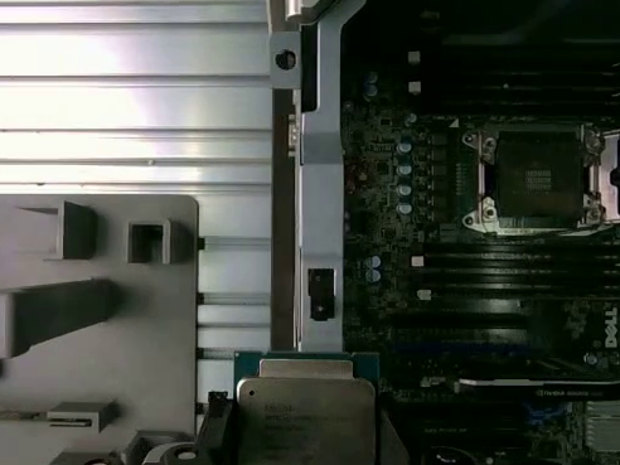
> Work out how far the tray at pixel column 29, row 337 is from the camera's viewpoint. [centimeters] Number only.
23
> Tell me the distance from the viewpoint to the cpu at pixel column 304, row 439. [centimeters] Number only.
15
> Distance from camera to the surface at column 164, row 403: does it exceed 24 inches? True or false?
false
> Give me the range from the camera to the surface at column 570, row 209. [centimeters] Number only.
35
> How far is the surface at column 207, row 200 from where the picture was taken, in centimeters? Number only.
36
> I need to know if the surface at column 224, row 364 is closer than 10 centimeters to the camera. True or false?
false
